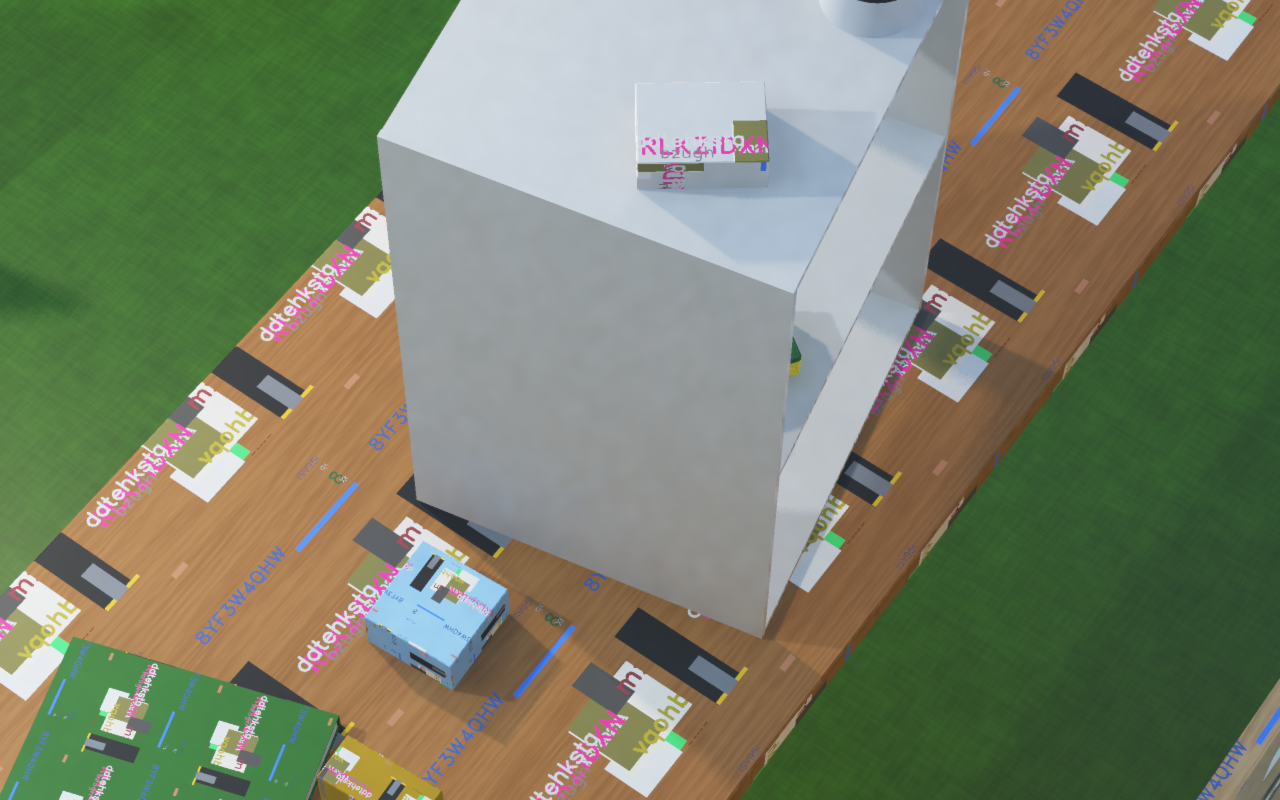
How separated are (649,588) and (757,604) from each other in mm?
106

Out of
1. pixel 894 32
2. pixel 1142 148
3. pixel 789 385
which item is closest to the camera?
pixel 894 32

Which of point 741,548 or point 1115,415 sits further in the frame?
point 1115,415

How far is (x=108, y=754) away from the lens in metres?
2.471

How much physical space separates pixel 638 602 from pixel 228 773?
36.6cm

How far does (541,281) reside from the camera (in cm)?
223.6

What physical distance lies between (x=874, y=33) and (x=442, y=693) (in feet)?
2.209

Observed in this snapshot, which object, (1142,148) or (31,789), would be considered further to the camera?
(1142,148)

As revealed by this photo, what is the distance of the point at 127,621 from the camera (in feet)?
8.382

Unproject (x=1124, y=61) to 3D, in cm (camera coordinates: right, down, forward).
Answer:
(44.7, -31.3, 286.2)

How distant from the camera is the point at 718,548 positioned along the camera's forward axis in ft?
8.052

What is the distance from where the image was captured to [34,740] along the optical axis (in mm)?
2477

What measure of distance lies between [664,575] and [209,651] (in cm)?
37.8

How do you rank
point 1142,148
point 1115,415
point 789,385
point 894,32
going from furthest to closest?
point 1115,415 → point 1142,148 → point 789,385 → point 894,32

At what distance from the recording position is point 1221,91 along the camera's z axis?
9.334 feet

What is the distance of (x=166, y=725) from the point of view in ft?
8.151

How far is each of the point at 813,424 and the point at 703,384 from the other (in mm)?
408

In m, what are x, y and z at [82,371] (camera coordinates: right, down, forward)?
(-0.665, -0.034, 3.697)

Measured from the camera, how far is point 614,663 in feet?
8.328

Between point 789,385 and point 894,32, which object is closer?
point 894,32

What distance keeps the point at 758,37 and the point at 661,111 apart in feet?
0.387

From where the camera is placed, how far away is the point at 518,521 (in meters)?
2.567

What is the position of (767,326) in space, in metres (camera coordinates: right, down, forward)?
(0.089, -0.051, 2.154)
